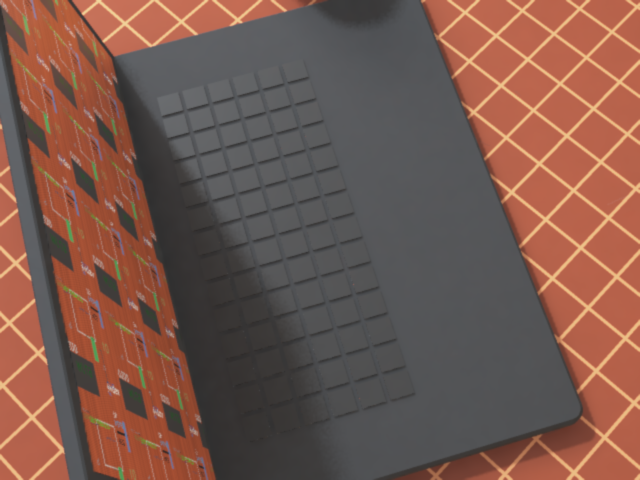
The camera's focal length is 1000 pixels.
Which is more close to camera, the surface at x=209, y=17 or the surface at x=471, y=455?
(a) the surface at x=209, y=17
(b) the surface at x=471, y=455
Answer: b
Find the distance between the surface at x=134, y=162 and the laptop at x=269, y=250.
(a) 6.5 centimeters
(b) 11.3 centimeters
(c) 3.7 centimeters
(d) 19.7 centimeters
Answer: b
I need the actual distance from the surface at x=209, y=17 to the surface at x=369, y=195, not the on-screen one.
(a) 20.0 centimeters
(b) 9.4 centimeters
(c) 4.5 centimeters
Answer: a
What's the camera depth reading for the laptop at x=269, y=250?
(a) 97.6 centimeters
(b) 68.6 centimeters
Answer: b
How far into the scene is the surface at x=249, y=165, counting from the camera?
(a) 197.4 centimeters
(b) 71.2 centimeters
(c) 118.6 centimeters
(d) 328.6 centimeters
Answer: b
The surface at x=369, y=195 — depth?
(a) 70.1 centimeters
(b) 46.7 centimeters
Answer: a
